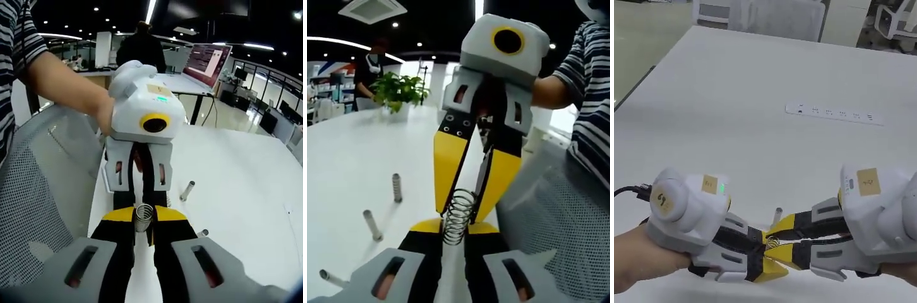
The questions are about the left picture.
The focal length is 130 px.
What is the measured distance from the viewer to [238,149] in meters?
0.475

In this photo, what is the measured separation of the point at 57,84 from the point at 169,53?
5.794 metres

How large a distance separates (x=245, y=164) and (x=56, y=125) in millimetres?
575

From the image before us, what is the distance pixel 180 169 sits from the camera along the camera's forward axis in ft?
1.134

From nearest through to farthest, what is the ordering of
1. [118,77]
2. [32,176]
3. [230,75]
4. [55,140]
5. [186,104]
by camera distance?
[118,77] < [32,176] < [55,140] < [186,104] < [230,75]

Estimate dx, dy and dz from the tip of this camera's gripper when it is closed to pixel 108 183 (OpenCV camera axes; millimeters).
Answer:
(-38, -26, 8)

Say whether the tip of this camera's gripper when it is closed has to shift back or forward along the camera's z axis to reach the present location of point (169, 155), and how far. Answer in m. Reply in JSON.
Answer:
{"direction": "forward", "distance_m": 0.042}

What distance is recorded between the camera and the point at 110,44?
412.2 centimetres

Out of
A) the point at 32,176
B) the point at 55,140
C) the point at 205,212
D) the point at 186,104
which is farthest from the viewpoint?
the point at 186,104

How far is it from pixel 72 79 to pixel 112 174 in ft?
0.583

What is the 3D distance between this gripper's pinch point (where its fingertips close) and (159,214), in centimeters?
3.7

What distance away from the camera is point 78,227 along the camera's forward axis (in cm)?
20.6

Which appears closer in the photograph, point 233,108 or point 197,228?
point 197,228

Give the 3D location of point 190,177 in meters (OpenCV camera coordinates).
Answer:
(0.100, 0.067, 0.329)

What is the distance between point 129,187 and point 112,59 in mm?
6017

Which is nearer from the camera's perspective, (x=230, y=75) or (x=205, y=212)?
(x=205, y=212)

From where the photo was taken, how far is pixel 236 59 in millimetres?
3923

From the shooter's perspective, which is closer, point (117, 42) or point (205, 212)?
point (205, 212)

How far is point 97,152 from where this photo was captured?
33.8 cm

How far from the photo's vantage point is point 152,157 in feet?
0.524

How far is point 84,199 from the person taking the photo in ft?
0.832

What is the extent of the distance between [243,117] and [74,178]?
4.879 metres

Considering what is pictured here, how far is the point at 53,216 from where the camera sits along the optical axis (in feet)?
0.553

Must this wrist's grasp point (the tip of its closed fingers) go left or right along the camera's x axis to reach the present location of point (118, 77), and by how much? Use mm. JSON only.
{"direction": "left", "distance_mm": 22}

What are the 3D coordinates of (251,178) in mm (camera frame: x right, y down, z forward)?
(338, 90, 350)

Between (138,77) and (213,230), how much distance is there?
0.290m

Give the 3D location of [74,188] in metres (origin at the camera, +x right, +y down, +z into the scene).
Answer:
(-0.158, 0.078, 0.238)
